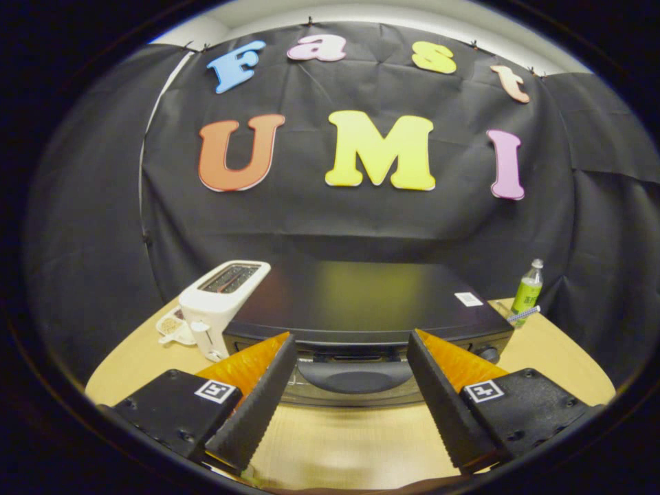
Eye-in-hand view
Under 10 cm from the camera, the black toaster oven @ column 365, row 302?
nope
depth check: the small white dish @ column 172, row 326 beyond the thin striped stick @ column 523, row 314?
yep
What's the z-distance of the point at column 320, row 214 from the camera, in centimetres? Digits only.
64.0
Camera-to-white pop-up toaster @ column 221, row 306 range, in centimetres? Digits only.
28.3
